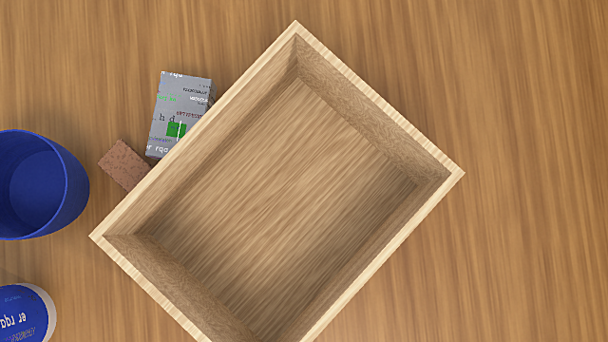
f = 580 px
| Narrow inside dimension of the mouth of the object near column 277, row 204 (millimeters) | 132 |
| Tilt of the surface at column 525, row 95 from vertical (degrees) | 90 |
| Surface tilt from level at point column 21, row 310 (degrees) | 90 |
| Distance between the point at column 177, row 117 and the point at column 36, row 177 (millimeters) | 129 |
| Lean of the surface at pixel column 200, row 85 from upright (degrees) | 90 |
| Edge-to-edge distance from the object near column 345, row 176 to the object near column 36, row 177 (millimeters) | 44 |
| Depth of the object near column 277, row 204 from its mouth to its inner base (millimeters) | 111 |
